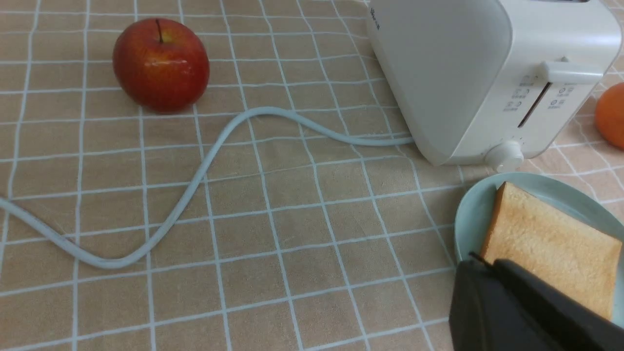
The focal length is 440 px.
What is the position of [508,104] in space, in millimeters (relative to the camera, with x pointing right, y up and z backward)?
(157, 62, -357)

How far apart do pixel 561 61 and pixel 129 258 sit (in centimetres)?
35.3

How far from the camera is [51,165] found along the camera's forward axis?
36.0 centimetres

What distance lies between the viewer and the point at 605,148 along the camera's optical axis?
1.683 feet

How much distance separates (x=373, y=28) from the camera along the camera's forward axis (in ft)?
1.63

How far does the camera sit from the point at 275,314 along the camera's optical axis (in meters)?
0.33

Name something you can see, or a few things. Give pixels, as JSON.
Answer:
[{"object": "orange fruit", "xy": [612, 115]}]

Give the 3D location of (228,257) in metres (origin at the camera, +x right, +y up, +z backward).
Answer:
(-0.067, -0.060, -0.344)

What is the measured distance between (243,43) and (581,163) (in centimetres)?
40.0

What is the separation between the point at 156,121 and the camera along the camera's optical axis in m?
0.41

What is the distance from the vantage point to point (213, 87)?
45.0 cm

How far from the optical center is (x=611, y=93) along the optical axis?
1.652 feet

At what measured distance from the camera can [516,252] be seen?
1.241 feet

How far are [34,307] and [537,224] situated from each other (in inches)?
15.95

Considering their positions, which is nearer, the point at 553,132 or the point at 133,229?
the point at 133,229

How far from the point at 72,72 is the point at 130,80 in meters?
0.10

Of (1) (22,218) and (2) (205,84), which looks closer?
(1) (22,218)
